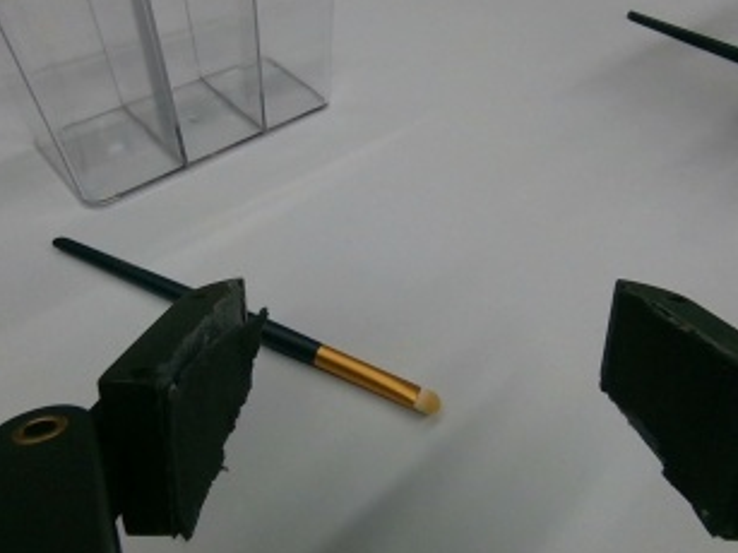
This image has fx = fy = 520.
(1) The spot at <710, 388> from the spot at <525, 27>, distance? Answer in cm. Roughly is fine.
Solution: Straight line: 33 cm.
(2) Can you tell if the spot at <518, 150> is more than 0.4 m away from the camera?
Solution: no
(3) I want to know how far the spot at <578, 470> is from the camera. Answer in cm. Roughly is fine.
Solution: About 16 cm.
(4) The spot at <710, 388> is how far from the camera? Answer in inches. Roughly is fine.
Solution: The spot at <710, 388> sits about 3 in away.
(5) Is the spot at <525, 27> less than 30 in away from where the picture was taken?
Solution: yes
